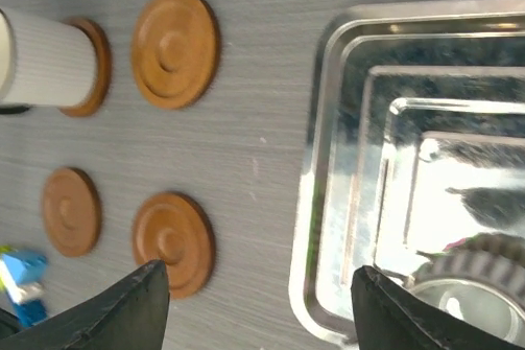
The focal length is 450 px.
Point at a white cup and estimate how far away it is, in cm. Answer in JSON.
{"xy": [28, 54], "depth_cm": 41.6}
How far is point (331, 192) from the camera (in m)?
0.364
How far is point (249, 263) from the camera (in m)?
0.418
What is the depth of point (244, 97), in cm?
39.9
